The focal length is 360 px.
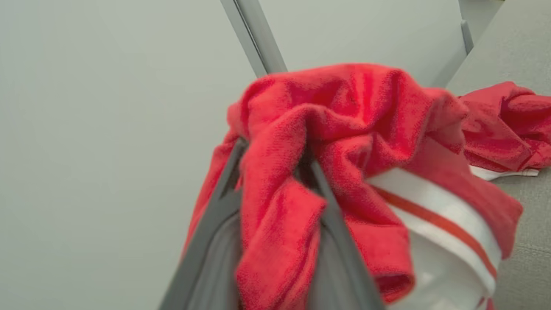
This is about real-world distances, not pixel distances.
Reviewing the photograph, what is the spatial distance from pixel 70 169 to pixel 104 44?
0.183 metres

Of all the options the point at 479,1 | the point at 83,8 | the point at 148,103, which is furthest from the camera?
the point at 479,1

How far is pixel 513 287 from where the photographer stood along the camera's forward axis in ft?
1.492

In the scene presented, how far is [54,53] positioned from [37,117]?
0.087 metres

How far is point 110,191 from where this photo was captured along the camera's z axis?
52.3cm

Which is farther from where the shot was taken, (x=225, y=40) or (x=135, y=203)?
(x=225, y=40)

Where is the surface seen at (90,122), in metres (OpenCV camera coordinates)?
(-0.262, -0.046, 0.492)

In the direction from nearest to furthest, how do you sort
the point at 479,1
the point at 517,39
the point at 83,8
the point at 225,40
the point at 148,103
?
the point at 83,8 → the point at 148,103 → the point at 225,40 → the point at 517,39 → the point at 479,1

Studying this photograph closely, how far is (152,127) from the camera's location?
55.8 cm

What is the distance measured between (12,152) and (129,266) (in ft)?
0.789

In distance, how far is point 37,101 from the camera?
44.0 centimetres

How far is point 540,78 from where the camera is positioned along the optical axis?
63.4 centimetres

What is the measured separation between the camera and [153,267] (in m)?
0.585

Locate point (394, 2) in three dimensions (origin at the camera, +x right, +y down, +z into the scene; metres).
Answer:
(0.348, -0.446, 1.021)

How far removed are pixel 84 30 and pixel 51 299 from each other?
371 millimetres

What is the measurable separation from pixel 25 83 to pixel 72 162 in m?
0.119

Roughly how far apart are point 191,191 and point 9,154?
0.908 ft

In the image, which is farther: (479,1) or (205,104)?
(479,1)

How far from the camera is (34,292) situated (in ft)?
1.533

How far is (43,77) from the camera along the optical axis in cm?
44.2

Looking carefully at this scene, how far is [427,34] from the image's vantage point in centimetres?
117.6

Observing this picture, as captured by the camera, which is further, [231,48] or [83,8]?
[231,48]

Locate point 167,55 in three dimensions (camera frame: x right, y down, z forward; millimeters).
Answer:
(-175, -162, 563)
